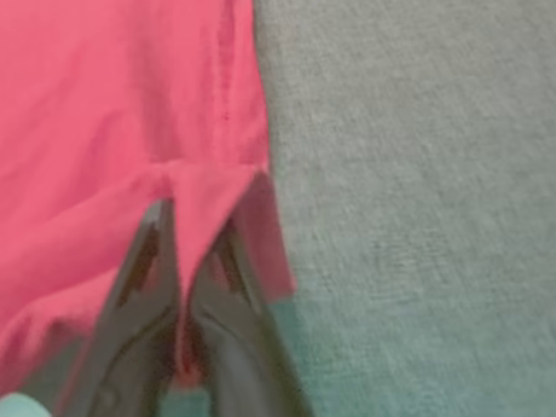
- Find the distance between the surface at (70,108) and the camera.
- I'd say 18 centimeters.
- i need the depth for the surface at (549,56)
- Approximately 19 centimeters.
- Give me the range from the camera to the surface at (513,74).
- Estimated at 19 centimeters.
- Find the distance between the surface at (470,349) and the surface at (513,74).
- I'd say 9 centimeters.
- So how far away from us is the surface at (464,92) in this picture?
- Approximately 19 centimeters.
